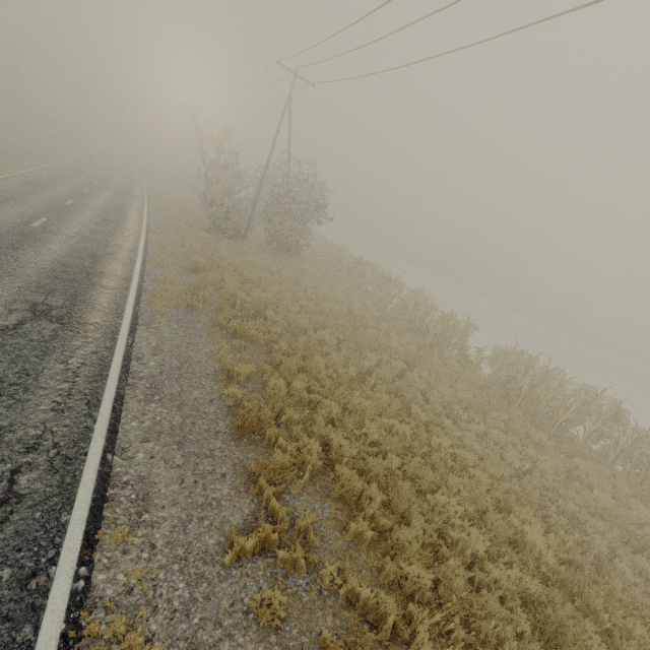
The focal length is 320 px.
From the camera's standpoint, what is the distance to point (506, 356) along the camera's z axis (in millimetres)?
15266

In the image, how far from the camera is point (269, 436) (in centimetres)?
638

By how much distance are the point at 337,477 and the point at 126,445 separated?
3794mm

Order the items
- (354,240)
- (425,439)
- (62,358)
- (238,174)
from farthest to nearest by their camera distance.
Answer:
(354,240) > (238,174) > (425,439) > (62,358)

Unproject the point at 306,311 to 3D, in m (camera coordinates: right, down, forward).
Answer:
(-0.82, -0.60, 14.15)

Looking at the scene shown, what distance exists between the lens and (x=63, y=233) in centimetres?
1292

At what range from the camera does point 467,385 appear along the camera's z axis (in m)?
11.9

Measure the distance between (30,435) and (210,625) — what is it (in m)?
3.66

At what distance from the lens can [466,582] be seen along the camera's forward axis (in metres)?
4.87

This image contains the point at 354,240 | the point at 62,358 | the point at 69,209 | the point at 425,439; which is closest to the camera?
the point at 62,358

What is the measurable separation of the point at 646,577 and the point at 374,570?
231 inches

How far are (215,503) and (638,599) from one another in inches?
275

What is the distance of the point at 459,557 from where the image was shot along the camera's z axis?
5.45 m

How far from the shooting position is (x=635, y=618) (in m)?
5.28

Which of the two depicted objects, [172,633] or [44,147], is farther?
[44,147]

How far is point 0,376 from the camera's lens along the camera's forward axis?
217 inches

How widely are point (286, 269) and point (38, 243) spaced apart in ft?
36.1

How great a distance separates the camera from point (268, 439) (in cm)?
640

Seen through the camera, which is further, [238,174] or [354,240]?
[354,240]

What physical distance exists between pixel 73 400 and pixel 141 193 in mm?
30291

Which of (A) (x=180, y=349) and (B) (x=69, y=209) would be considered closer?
(A) (x=180, y=349)

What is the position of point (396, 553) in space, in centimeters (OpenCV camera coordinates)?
(113, 359, 511)

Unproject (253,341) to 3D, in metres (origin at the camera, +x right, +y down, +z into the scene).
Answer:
(-2.28, 0.53, 10.37)
